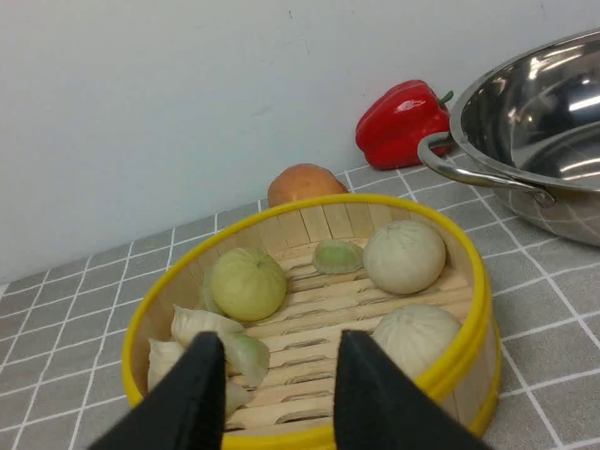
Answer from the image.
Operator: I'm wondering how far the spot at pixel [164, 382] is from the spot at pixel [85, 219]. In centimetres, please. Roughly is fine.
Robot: My estimate is 55 centimetres.
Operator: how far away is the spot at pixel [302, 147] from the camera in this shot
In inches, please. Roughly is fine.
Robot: Somewhere near 23 inches.
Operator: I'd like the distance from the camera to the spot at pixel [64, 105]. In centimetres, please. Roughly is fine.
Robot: Estimated at 53 centimetres.
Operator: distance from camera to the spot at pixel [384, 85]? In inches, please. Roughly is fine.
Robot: Close to 22 inches.
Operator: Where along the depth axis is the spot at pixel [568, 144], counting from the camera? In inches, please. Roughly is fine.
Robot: I'd estimate 20 inches.
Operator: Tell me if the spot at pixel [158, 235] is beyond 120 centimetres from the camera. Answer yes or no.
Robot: No
